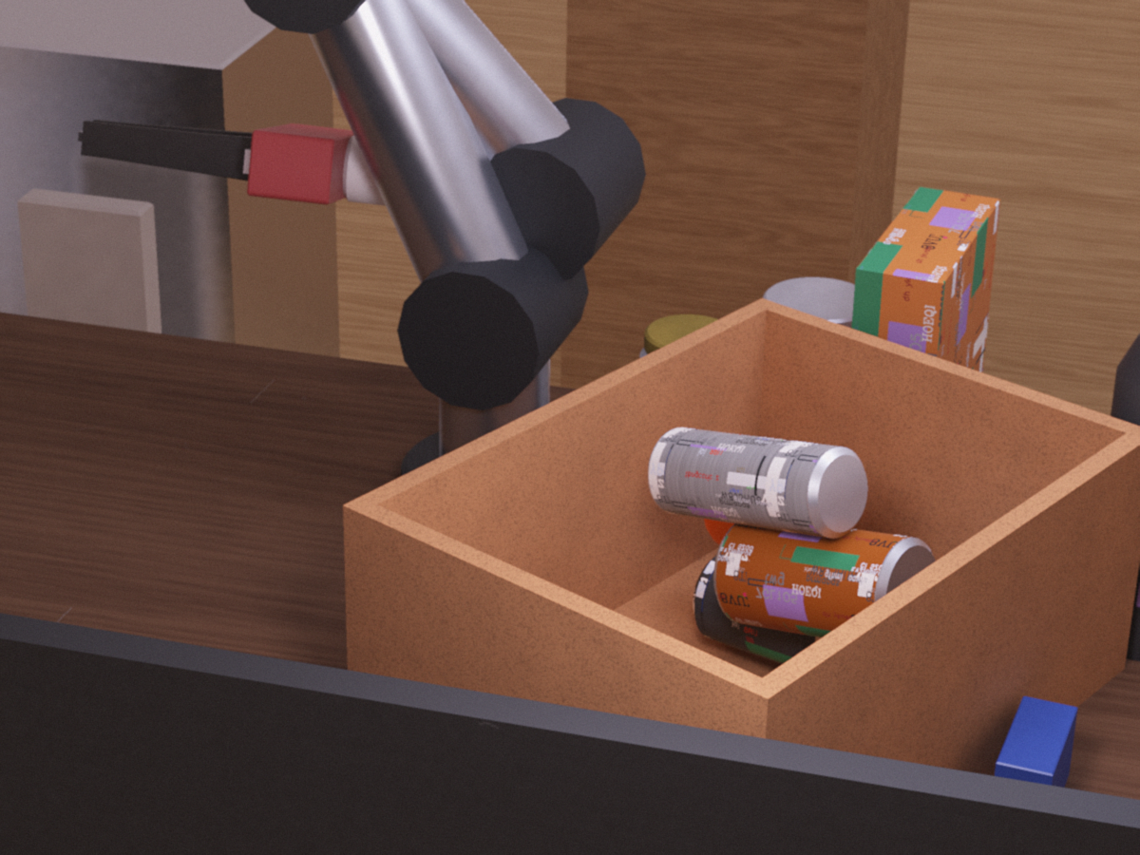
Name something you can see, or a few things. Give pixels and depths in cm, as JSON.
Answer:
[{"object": "can", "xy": [758, 482], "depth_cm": 141.4}]

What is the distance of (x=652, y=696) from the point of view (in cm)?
127.3

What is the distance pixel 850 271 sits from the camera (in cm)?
357.5

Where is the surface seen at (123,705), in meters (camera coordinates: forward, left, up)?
(1.098, 0.200, -0.125)

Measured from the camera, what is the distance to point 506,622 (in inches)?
52.36

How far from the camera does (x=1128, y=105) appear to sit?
16.922 ft

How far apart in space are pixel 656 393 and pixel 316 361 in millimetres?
464

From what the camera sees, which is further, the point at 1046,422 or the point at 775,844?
the point at 1046,422

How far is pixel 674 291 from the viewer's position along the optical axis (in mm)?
3632

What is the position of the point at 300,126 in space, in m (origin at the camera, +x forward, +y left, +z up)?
(1.747, 0.193, 0.215)

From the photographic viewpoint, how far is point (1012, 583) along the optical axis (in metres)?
1.397

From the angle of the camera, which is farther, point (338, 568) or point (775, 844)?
point (338, 568)

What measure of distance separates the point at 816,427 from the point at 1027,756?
335 mm

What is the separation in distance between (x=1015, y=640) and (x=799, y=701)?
231 mm

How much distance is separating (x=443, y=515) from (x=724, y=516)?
6.56 inches

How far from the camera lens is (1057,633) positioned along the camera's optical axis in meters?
1.468

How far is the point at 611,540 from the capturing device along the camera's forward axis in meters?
1.588
